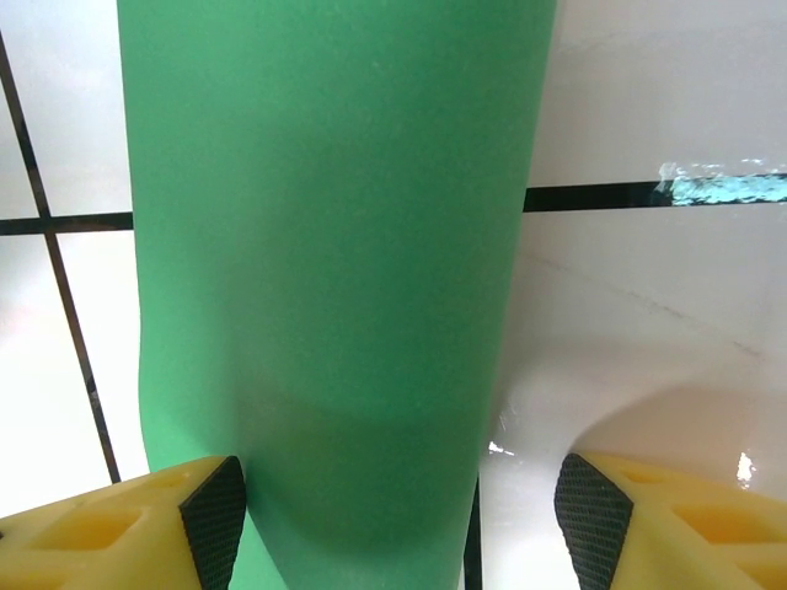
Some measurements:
Q1. Needed: the hand-frame displacement taking the fingertips to the green paper at column 328, row 153. Roughly is fine.
A1. left by 0.01 m, up by 0.06 m, forward by 0.01 m

